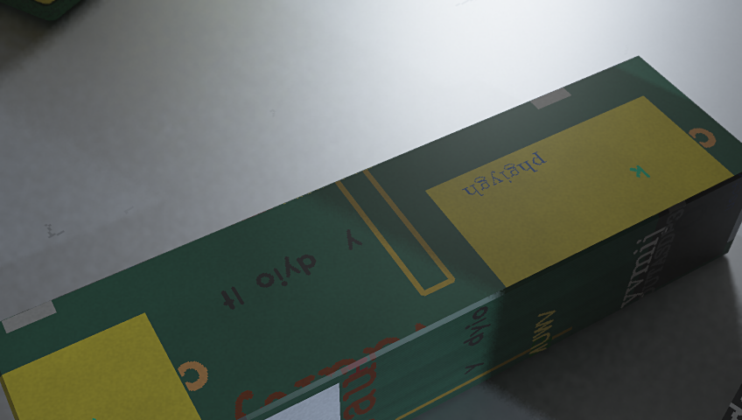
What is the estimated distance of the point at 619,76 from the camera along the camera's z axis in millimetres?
252

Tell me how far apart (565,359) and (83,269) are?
12.4cm

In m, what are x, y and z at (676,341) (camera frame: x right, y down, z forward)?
(0.075, 0.032, 0.240)

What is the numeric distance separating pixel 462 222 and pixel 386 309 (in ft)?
0.096

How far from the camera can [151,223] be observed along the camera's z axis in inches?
10.39

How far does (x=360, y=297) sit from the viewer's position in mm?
205

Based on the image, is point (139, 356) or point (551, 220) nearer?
point (139, 356)

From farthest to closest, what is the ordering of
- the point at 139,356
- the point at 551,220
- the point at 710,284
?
the point at 710,284
the point at 551,220
the point at 139,356

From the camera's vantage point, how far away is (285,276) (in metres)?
0.209

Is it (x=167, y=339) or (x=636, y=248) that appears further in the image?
(x=636, y=248)

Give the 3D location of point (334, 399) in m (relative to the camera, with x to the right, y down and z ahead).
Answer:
(-0.007, 0.038, 0.199)

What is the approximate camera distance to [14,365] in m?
0.193

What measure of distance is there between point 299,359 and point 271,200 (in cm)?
8.3

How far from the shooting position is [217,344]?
0.646 ft

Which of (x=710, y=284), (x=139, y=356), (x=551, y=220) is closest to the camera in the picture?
(x=139, y=356)

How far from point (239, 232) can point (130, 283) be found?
0.026m

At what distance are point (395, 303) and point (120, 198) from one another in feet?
0.334

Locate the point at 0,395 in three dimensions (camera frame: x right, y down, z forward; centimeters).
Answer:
(-8.6, 4.3, 22.9)

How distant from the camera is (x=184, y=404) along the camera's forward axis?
0.616ft

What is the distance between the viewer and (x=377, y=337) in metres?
0.198

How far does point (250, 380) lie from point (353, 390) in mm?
22

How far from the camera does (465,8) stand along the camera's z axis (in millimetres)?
328
